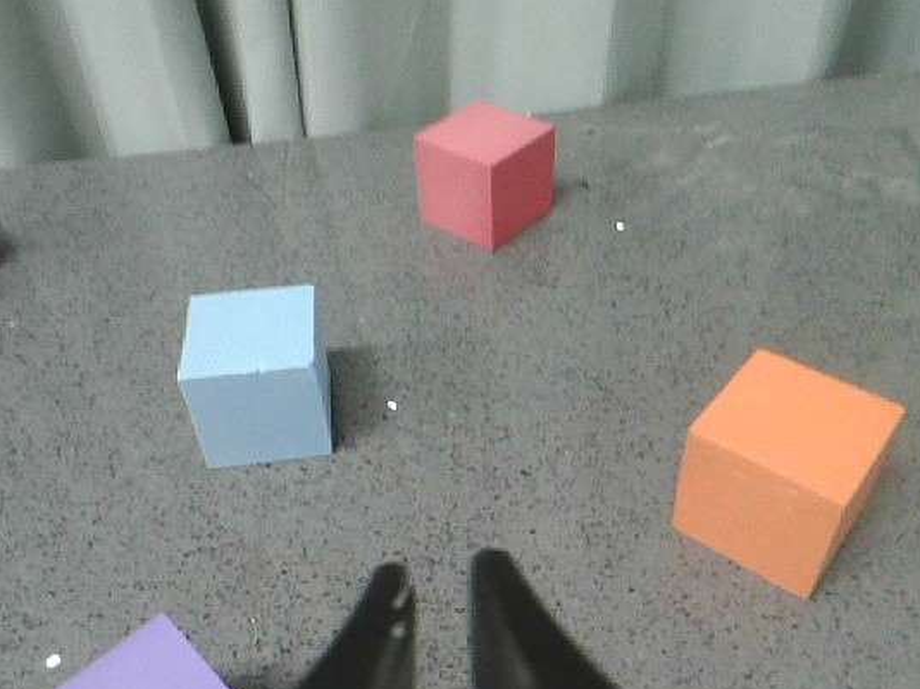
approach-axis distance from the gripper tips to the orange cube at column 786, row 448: 19 cm
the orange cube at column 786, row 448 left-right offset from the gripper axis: right 13 cm
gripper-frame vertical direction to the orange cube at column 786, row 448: down
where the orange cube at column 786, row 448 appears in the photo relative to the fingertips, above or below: above
